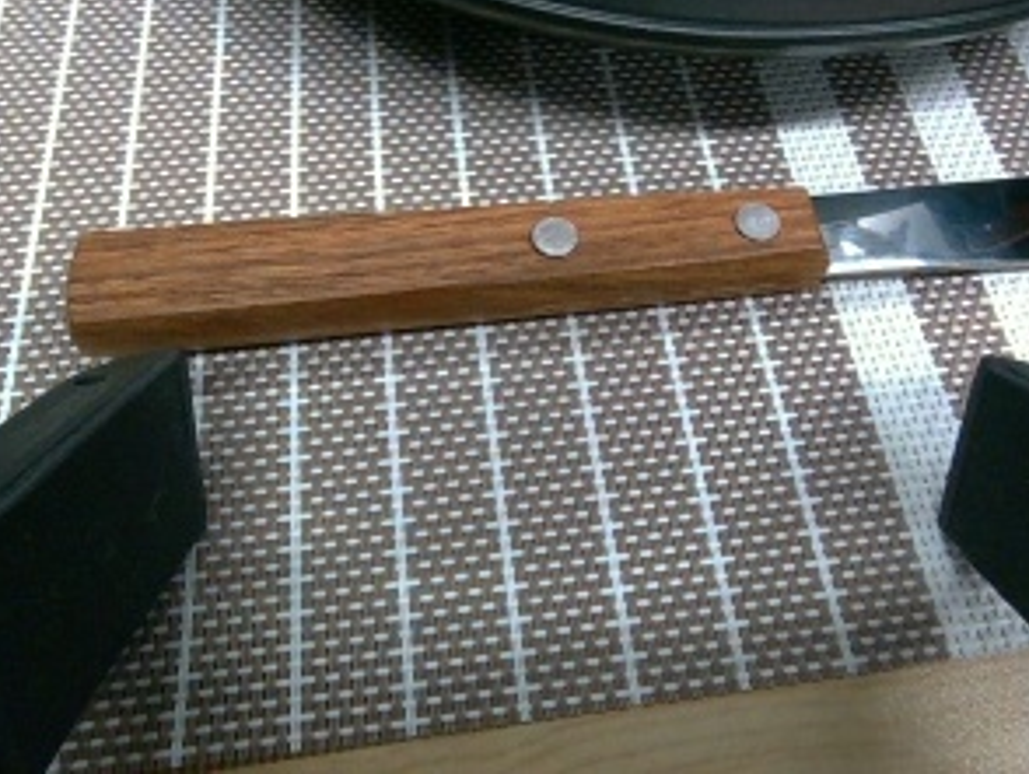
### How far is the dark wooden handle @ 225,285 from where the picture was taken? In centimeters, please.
around 9.5 cm

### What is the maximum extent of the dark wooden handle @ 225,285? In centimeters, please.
around 9.7 cm

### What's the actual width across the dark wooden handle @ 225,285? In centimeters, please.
around 1.5 cm

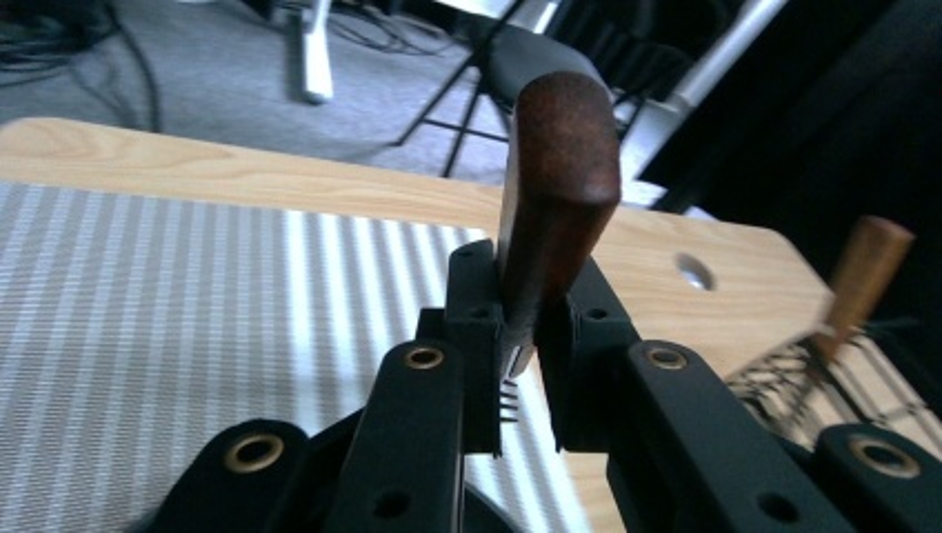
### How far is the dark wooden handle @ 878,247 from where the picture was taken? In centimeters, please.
around 21.2 cm

